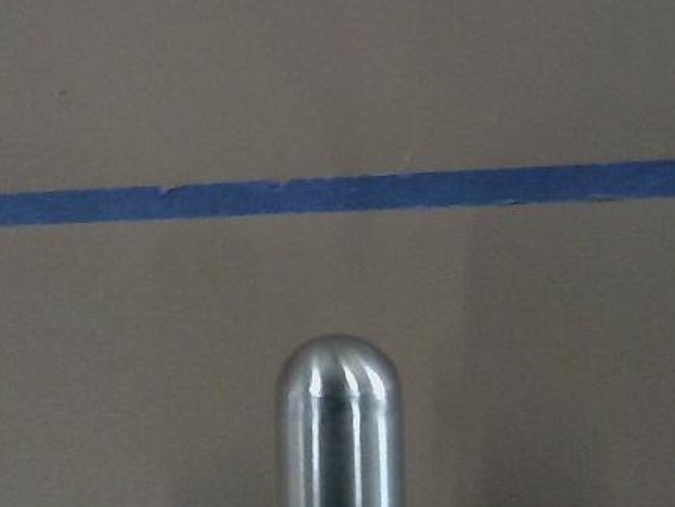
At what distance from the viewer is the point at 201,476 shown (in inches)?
8.10

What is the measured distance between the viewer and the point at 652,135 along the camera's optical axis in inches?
7.83

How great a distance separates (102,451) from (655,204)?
16.7cm

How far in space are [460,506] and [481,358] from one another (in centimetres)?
4.0

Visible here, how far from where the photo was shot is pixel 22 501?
0.210 metres

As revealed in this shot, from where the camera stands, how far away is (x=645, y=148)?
0.199 meters

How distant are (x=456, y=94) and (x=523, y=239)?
4.4cm

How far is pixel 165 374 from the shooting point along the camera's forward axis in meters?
0.207

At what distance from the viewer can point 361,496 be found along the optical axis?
5.88 inches

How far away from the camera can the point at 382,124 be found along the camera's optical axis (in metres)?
0.204

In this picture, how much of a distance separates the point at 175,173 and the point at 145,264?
0.028 metres

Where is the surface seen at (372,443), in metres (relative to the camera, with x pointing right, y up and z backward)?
(0.007, -0.039, -0.153)

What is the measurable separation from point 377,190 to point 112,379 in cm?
9.3

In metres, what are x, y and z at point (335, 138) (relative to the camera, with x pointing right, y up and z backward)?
(-0.001, 0.032, -0.204)

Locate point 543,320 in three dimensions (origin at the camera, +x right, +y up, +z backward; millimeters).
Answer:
(55, -18, -200)

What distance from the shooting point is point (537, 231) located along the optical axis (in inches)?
7.90

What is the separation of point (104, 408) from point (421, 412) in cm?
9.0

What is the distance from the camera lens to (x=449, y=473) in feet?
0.663
